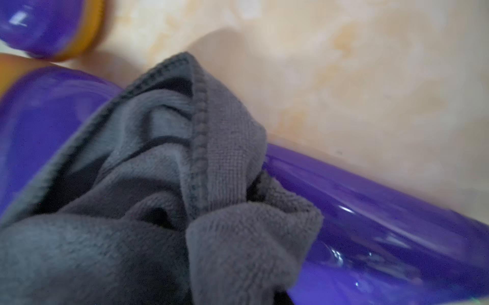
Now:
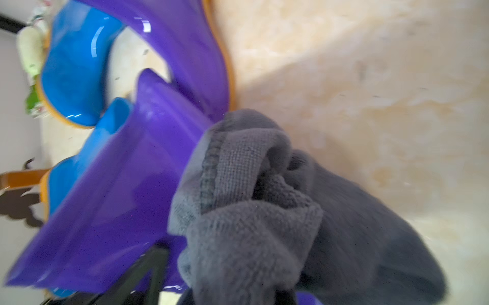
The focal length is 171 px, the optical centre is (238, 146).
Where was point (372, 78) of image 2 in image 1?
out of view
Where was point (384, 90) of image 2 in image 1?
out of view
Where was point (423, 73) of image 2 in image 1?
out of view
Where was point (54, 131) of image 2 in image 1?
out of view
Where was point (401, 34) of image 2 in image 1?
out of view
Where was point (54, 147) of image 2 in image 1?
out of view
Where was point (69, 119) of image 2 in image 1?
out of view
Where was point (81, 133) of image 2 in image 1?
out of view
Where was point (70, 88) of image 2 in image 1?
out of view
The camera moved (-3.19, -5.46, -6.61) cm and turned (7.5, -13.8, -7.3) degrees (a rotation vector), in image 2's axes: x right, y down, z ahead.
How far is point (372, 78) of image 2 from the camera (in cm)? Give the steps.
In image 1: out of view, so can't triangulate
Estimated depth: about 14.5 cm
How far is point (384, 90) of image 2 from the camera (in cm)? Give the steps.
In image 1: out of view, so can't triangulate
Estimated depth: about 14.1 cm
